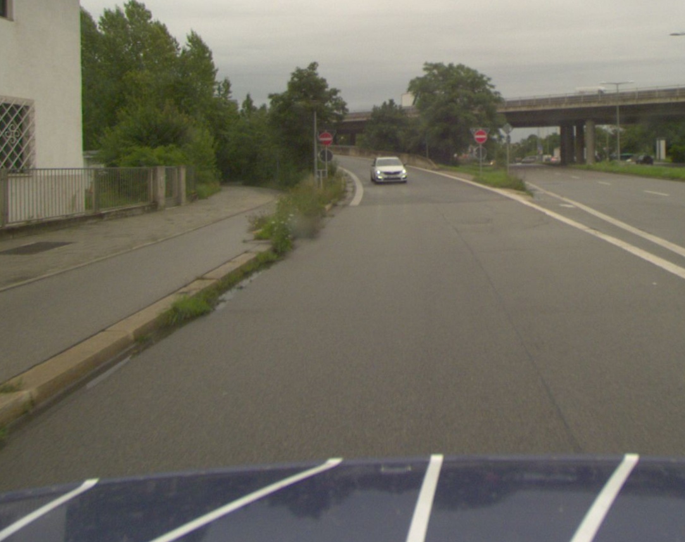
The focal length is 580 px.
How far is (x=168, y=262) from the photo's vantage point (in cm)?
947

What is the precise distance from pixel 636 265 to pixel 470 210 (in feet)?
29.4

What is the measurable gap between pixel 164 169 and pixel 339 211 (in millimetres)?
5414

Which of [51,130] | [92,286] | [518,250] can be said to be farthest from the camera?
[51,130]

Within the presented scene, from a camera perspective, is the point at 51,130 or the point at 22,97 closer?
the point at 22,97

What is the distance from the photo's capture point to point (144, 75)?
51.5 metres

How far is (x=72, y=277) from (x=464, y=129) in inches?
1684

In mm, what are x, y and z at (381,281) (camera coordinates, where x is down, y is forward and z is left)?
(127, 8177, -603)

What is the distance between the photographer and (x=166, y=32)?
174 feet

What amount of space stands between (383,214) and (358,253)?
6.75 m

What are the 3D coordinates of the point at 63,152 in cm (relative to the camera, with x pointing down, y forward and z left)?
(-289, 1465, 643)

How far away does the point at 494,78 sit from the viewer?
48.3 metres

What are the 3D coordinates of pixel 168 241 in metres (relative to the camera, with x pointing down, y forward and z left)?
(-0.64, 11.64, 3.14)

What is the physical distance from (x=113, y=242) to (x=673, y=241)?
10217 millimetres

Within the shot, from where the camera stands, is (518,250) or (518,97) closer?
(518,250)

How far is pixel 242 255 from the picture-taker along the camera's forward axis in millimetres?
10253

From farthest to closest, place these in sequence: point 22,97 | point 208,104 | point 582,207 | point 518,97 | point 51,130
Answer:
point 518,97
point 208,104
point 582,207
point 51,130
point 22,97

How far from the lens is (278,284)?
839 centimetres

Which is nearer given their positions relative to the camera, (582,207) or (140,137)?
(582,207)

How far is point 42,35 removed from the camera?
13.6 meters

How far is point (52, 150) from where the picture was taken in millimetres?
14332

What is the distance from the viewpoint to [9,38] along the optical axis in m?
12.8

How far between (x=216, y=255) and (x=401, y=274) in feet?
11.0
